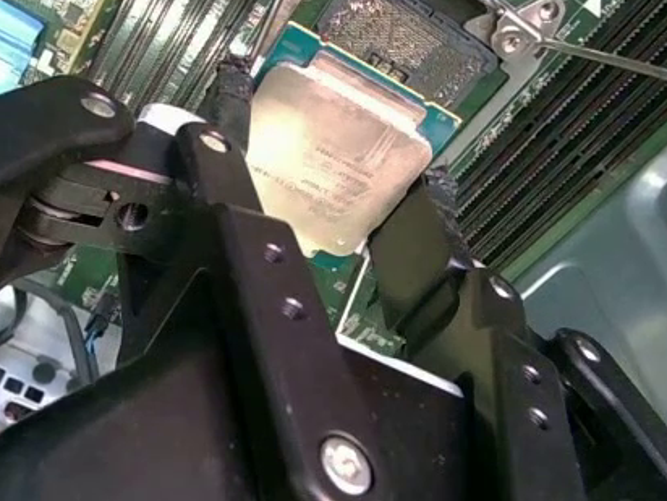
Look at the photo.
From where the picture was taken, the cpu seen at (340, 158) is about 0.144m away.
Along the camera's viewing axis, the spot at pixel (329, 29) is 0.184m out.
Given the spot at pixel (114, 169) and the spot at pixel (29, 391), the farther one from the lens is the spot at pixel (29, 391).
